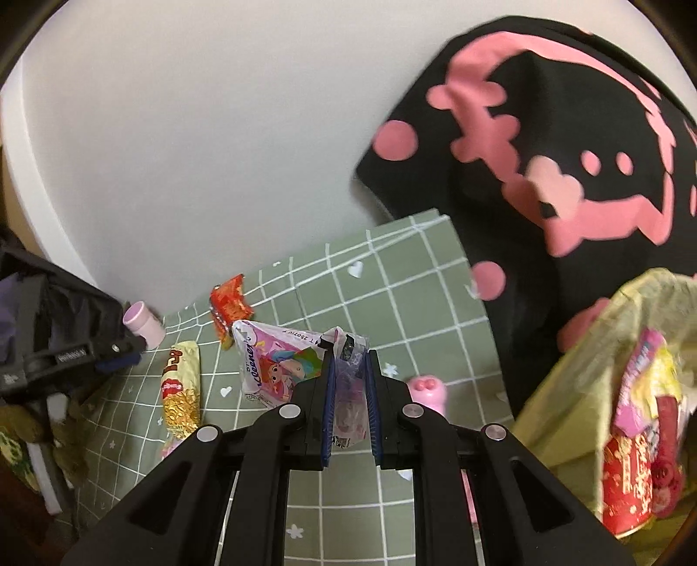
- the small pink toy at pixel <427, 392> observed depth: 197 millimeters
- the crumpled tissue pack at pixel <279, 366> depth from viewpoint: 141 millimeters
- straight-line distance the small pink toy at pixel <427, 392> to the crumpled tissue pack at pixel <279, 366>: 122 millimeters
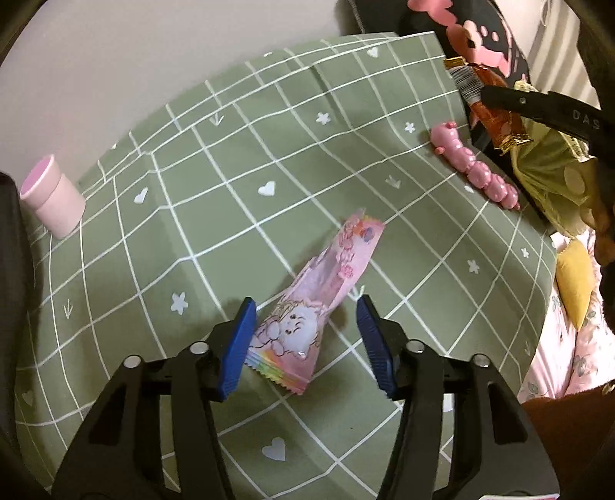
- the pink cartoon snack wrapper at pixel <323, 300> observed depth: 121 millimeters
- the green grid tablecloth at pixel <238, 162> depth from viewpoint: 188 millimeters
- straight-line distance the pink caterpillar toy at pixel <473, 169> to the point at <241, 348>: 273 millimeters
